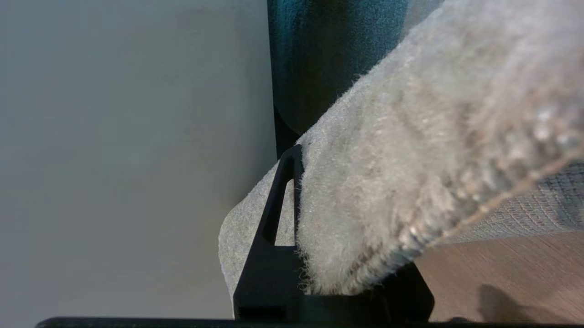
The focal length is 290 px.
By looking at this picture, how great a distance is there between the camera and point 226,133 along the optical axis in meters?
0.233

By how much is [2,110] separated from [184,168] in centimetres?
10.4

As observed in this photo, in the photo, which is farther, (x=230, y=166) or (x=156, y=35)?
(x=230, y=166)

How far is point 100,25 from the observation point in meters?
0.147

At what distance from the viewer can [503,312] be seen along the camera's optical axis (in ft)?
0.939

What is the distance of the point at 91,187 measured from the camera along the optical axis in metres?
0.171

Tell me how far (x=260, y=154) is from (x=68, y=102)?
15.1 cm

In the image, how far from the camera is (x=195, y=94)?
19.8 cm

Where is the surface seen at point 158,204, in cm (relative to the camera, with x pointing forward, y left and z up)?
(21.0, 9.7, -2.8)

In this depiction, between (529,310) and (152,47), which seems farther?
(529,310)

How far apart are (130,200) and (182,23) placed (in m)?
0.117

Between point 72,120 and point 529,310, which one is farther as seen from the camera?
point 529,310

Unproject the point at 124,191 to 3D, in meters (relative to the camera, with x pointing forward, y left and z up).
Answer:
(0.186, 0.108, -0.017)

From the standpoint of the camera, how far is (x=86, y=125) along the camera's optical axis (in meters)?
0.154

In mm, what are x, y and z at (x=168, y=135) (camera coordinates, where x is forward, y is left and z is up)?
(198, 85, 20)

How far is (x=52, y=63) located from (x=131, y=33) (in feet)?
0.131

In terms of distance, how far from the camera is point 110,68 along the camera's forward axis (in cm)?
15.7

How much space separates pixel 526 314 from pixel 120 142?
1.188 ft

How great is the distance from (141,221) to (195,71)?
0.112 m

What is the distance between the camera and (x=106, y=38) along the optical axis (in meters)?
0.151

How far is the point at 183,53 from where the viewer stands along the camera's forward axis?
17.9cm
